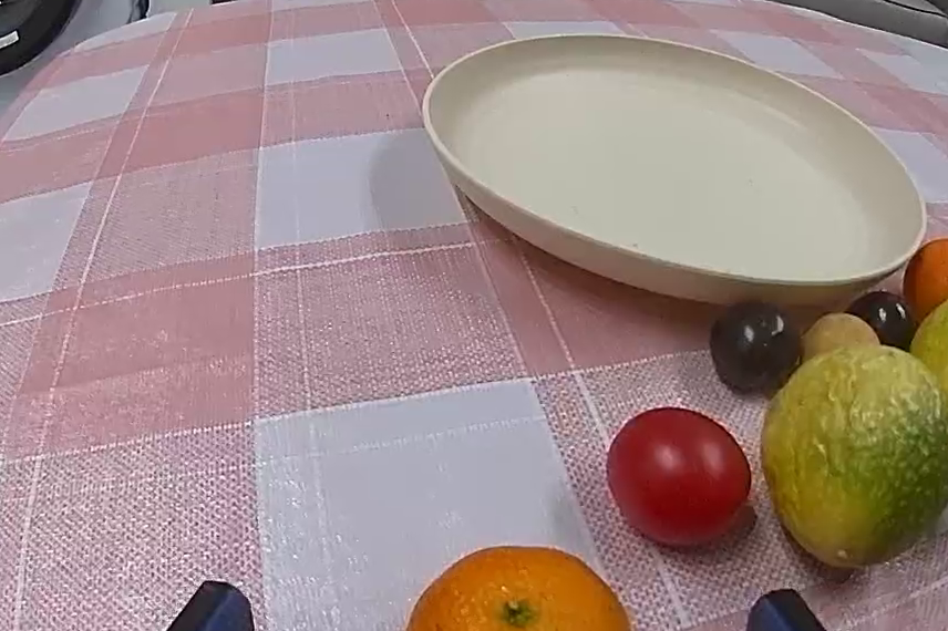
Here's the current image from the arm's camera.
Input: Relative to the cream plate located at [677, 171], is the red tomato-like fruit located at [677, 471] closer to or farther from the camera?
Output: closer
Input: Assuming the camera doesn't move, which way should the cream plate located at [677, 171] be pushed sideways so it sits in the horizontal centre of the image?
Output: left
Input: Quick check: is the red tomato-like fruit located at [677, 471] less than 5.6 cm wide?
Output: yes
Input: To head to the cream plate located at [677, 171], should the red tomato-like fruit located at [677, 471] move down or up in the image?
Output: up
